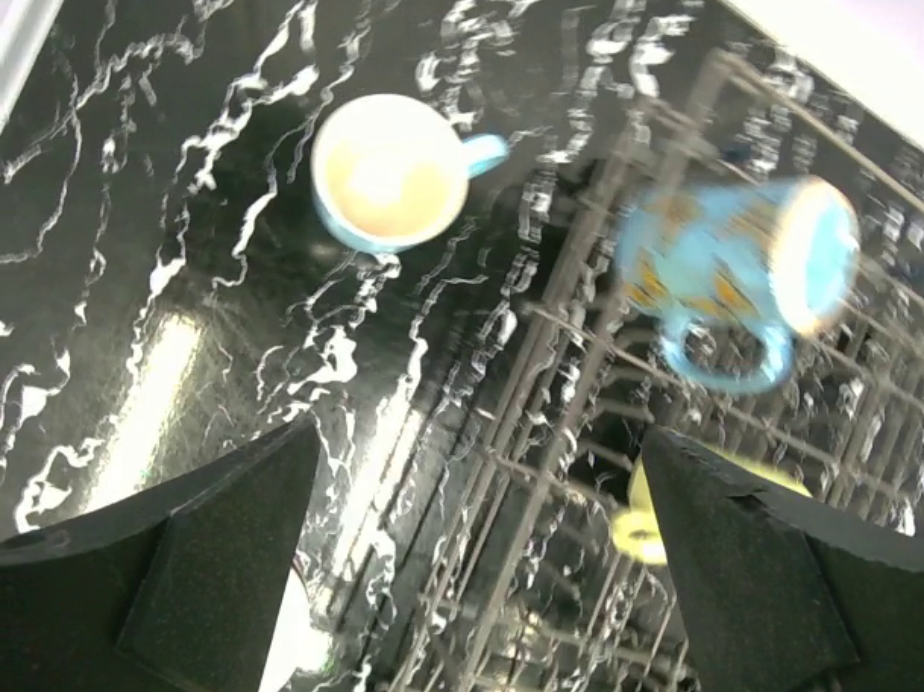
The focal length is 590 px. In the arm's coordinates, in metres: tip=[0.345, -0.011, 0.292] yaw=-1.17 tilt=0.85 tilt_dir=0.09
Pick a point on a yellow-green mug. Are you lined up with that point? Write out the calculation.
Yellow-green mug: pixel (634, 531)
Where the gripper would land if lowered vertically: (350, 360)
Gap right in the image ≈ 0.182 m
Gap up in the image ≈ -0.113 m
Image right, in the arm's axes = (cos(yaw), sin(yaw)) = (cos(-1.17), sin(-1.17)) = (0.390, -0.921)
Image up, in the arm's axes = (-sin(yaw), cos(yaw)) = (0.921, 0.390)
Move = gap right × image right + gap up × image up = 0.182 × (0.390, -0.921) + (-0.113) × (0.921, 0.390) = (-0.033, -0.212) m
Target = tip + move = (0.345, -0.011) + (-0.033, -0.212) = (0.312, -0.223) m
Distance to move = √((-0.033)² + (-0.212)²) = 0.215 m
Lined up (within 0.02 m)? 0.215 ≥ 0.02, so no
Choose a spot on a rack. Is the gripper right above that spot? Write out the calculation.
Rack: pixel (571, 636)
Where the gripper would land if lowered vertically: (350, 360)
Gap right in the image ≈ 0.182 m
Gap up in the image ≈ -0.235 m
Image right, in the arm's axes = (cos(yaw), sin(yaw)) = (cos(-1.17), sin(-1.17)) = (0.390, -0.921)
Image up, in the arm's axes = (-sin(yaw), cos(yaw)) = (0.921, 0.390)
Move = gap right × image right + gap up × image up = 0.182 × (0.390, -0.921) + (-0.235) × (0.921, 0.390) = (-0.145, -0.259) m
Target = tip + move = (0.345, -0.011) + (-0.145, -0.259) = (0.200, -0.270) m
Distance to move = √((-0.145)² + (-0.259)²) = 0.297 m
Lined up (within 0.02 m)? 0.297 ≥ 0.02, so no
